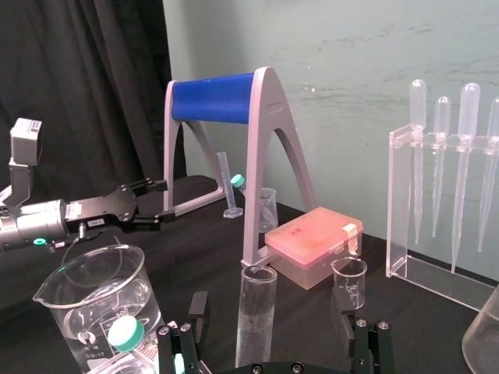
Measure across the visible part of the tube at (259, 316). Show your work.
Actual size: about 1.7 cm
Endpoints: (238, 315), (273, 318)
Size in pixels = sqrt((273 - 238)^2 + (318 - 315)^2) = 35 px
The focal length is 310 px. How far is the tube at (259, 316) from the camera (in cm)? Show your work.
Depth = focal length * actual size / size in pixels = 310 * 1.7 / 35 = 15.1 cm
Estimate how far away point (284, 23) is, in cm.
81.9
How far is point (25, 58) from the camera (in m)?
1.021
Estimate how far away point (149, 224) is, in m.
0.434
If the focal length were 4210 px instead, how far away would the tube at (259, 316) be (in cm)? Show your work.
Depth = focal length * actual size / size in pixels = 4210 * 1.7 / 35 = 204.5 cm
